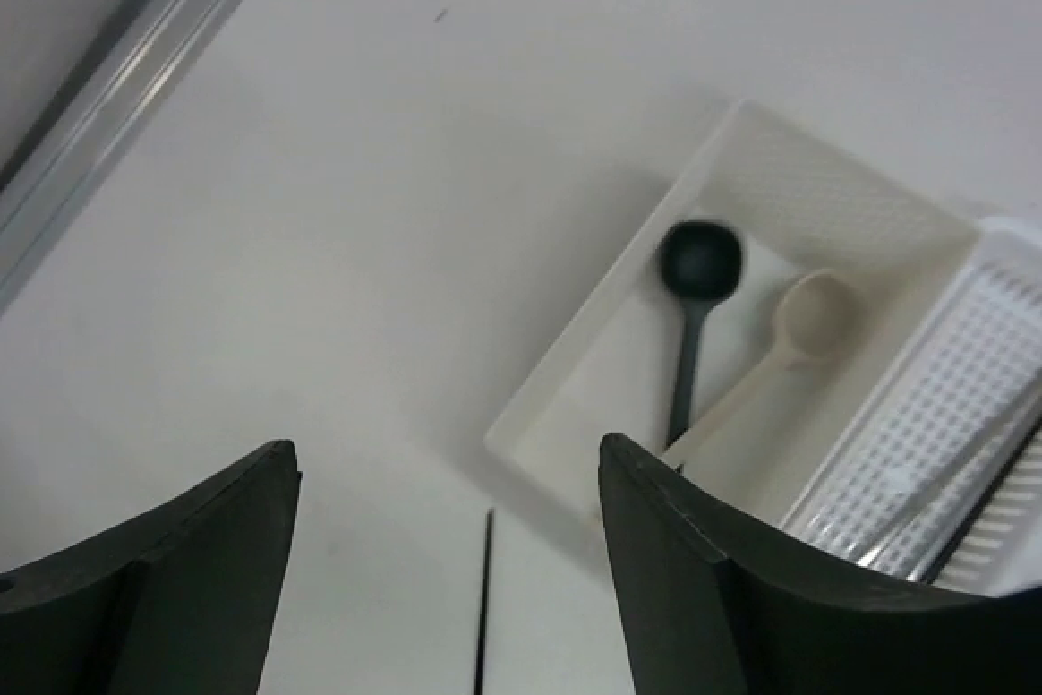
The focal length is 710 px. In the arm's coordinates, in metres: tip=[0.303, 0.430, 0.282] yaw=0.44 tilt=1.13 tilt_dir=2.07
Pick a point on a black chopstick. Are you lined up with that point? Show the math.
Black chopstick: pixel (480, 645)
Going straight down, the gripper lands at: (526, 510)
Gap right in the image ≈ -0.027 m
Gap up in the image ≈ -0.072 m
Image right, in the arm's axes = (cos(yaw), sin(yaw)) = (cos(0.44), sin(0.44)) = (0.905, 0.426)
Image up, in the arm's axes = (-sin(yaw), cos(yaw)) = (-0.426, 0.905)
Move = gap right * image right + gap up * image up = -0.027 * (0.905, 0.426) + (-0.072) * (-0.426, 0.905) = (0.006, -0.077) m
Target = tip + move = (0.303, 0.430) + (0.006, -0.077) = (0.309, 0.353) m
Length of the move = sqrt(0.006^2 + (-0.077)^2) = 0.077 m
Lined up (within 0.02 m)? 0.077 >= 0.02, so no
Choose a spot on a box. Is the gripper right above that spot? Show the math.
Box: pixel (613, 366)
Going straight down, the gripper lands at: (526, 510)
Gap right in the image ≈ 0.051 m
Gap up in the image ≈ 0.078 m
Image right, in the arm's axes = (cos(yaw), sin(yaw)) = (cos(0.44), sin(0.44)) = (0.905, 0.426)
Image up, in the arm's axes = (-sin(yaw), cos(yaw)) = (-0.426, 0.905)
Move = gap right * image right + gap up * image up = 0.051 * (0.905, 0.426) + 0.078 * (-0.426, 0.905) = (0.013, 0.092) m
Target = tip + move = (0.303, 0.430) + (0.013, 0.092) = (0.316, 0.522) m
Length of the move = sqrt(0.013^2 + 0.092^2) = 0.093 m
Lined up (within 0.02 m)? 0.093 >= 0.02, so no
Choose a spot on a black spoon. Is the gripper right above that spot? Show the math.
Black spoon: pixel (693, 285)
Going straight down, the gripper lands at: (526, 510)
Gap right in the image ≈ 0.094 m
Gap up in the image ≈ 0.113 m
Image right, in the arm's axes = (cos(yaw), sin(yaw)) = (cos(0.44), sin(0.44)) = (0.905, 0.426)
Image up, in the arm's axes = (-sin(yaw), cos(yaw)) = (-0.426, 0.905)
Move = gap right * image right + gap up * image up = 0.094 * (0.905, 0.426) + 0.113 * (-0.426, 0.905) = (0.037, 0.142) m
Target = tip + move = (0.303, 0.430) + (0.037, 0.142) = (0.340, 0.572) m
Length of the move = sqrt(0.037^2 + 0.142^2) = 0.147 m
Lined up (within 0.02 m)? 0.147 >= 0.02, so no
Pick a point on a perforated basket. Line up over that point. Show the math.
Perforated basket: pixel (953, 437)
Going straight down, the gripper lands at: (526, 510)
Gap right in the image ≈ 0.224 m
Gap up in the image ≈ 0.032 m
Image right, in the arm's axes = (cos(yaw), sin(yaw)) = (cos(0.44), sin(0.44)) = (0.905, 0.426)
Image up, in the arm's axes = (-sin(yaw), cos(yaw)) = (-0.426, 0.905)
Move = gap right * image right + gap up * image up = 0.224 * (0.905, 0.426) + 0.032 * (-0.426, 0.905) = (0.189, 0.124) m
Target = tip + move = (0.303, 0.430) + (0.189, 0.124) = (0.492, 0.554) m
Length of the move = sqrt(0.189^2 + 0.124^2) = 0.226 m
Lined up before the move (within 0.02 m)? 0.226 >= 0.02, so no
